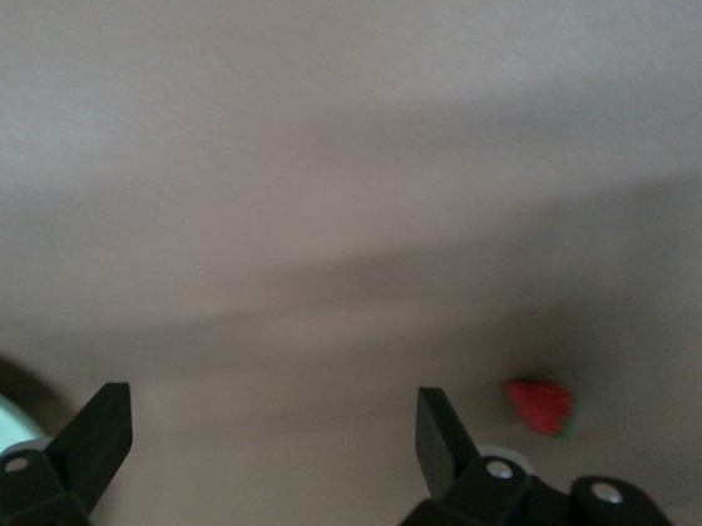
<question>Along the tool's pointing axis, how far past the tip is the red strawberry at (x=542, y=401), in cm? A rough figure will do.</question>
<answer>For the fingertips to be even with the red strawberry at (x=542, y=401), the arm must advance 11 centimeters.</answer>
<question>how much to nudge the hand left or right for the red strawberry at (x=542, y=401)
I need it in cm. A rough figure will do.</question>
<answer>Measured sideways from the fingers, the position of the red strawberry at (x=542, y=401) is 14 centimeters to the right.</answer>
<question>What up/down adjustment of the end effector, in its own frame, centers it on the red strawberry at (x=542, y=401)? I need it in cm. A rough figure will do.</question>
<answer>The up/down move of the end effector in its own frame that lines it up with the red strawberry at (x=542, y=401) is 4 centimeters down.</answer>
